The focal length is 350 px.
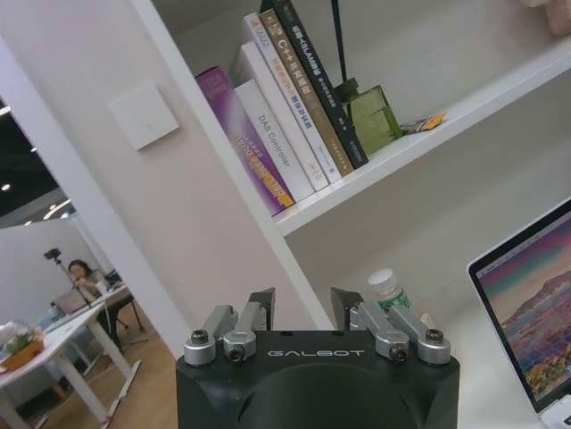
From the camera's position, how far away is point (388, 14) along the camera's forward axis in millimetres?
665

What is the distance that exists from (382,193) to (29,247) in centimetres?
529.3

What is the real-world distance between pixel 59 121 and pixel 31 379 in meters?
4.040

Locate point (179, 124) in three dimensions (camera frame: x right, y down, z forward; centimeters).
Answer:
(-18.9, -16.7, 61.6)

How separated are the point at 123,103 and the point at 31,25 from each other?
17.9 centimetres

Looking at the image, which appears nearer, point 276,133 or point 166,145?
point 276,133

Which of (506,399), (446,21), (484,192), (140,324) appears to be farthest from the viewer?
(140,324)

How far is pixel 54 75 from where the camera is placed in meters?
0.573

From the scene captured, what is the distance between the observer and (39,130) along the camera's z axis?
570 millimetres

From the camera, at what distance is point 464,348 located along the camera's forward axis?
568 millimetres

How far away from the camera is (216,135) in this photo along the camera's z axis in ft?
1.291

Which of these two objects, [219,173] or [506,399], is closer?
[506,399]

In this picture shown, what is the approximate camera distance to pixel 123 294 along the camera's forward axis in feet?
13.136

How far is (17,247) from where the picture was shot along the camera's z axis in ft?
14.868

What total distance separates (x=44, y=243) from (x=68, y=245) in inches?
19.45

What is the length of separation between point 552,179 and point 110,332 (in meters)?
4.401

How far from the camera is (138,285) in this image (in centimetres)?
62.4

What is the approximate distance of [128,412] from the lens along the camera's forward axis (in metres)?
2.685

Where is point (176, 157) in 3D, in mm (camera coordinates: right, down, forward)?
(-197, -110, 621)

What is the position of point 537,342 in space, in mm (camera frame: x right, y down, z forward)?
(286, 140, 398)

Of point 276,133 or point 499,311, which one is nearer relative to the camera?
point 499,311

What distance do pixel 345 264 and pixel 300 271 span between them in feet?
0.950

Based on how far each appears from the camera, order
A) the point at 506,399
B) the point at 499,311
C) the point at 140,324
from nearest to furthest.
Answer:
the point at 499,311
the point at 506,399
the point at 140,324
